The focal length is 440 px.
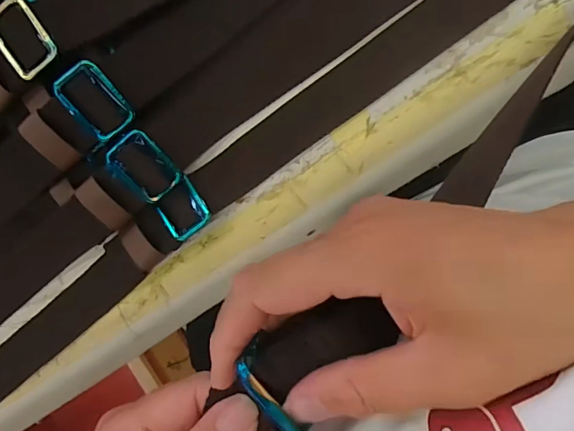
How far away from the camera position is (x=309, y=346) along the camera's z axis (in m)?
0.182

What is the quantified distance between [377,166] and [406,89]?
5.3 centimetres

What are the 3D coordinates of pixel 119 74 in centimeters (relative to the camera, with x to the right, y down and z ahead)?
(-10.4, -8.7, 27.6)

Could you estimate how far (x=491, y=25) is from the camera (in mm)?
284

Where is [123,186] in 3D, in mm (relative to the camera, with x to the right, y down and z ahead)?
(-107, -19, 292)

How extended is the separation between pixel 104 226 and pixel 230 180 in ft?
0.305

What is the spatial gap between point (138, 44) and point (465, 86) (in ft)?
0.687

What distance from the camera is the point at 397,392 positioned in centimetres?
15.6

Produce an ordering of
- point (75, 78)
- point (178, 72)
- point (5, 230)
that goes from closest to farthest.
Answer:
point (75, 78), point (178, 72), point (5, 230)

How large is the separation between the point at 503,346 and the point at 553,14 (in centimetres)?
22.9

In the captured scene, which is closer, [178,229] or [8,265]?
[178,229]

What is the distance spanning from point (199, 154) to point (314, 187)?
0.273ft

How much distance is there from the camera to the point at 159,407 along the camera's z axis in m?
0.203

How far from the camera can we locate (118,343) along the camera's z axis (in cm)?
33.3

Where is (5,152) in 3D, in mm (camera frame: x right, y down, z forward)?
(-191, -43, 302)

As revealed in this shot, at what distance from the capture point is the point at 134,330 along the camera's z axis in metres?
0.330

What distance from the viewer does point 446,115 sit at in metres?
0.288

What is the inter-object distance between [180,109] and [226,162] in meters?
0.047

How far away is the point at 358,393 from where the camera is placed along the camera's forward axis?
16.3 cm

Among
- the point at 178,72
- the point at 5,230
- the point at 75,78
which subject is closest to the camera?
the point at 75,78

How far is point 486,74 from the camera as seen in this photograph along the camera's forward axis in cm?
28.2

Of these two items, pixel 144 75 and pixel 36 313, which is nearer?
pixel 144 75

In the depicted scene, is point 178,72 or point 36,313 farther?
point 36,313
